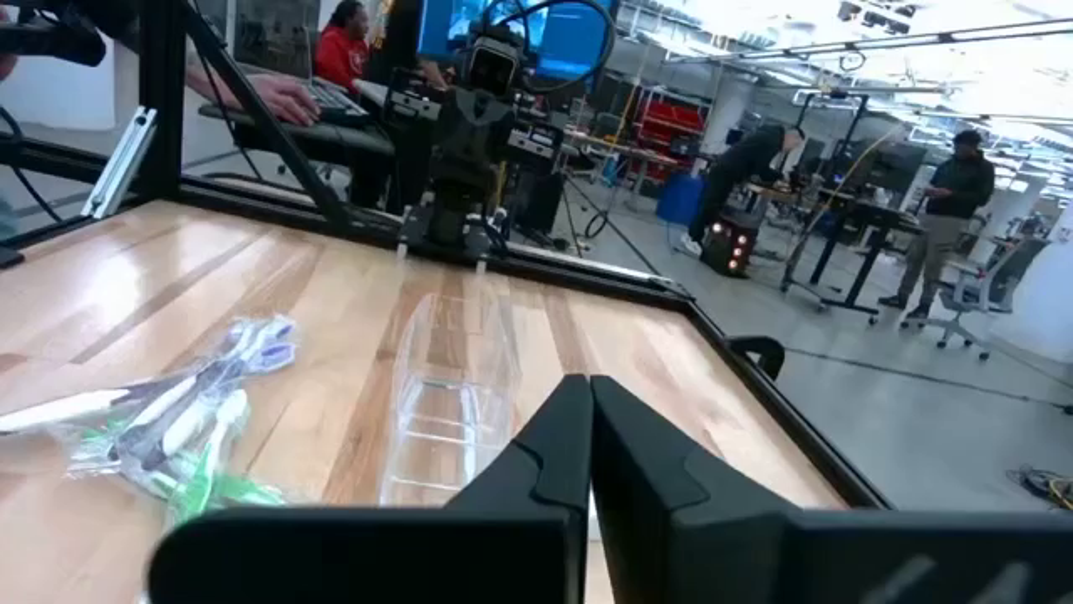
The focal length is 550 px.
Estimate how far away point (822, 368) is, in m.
3.47
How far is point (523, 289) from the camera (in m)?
0.73
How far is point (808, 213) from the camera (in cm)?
495.0
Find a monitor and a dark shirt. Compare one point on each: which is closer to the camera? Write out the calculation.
Monitor: at (564, 26), depth ≈ 110.6 cm
Dark shirt: at (963, 175), depth ≈ 448.8 cm
Compare the depths: 110.6 < 448.8
Closer: monitor
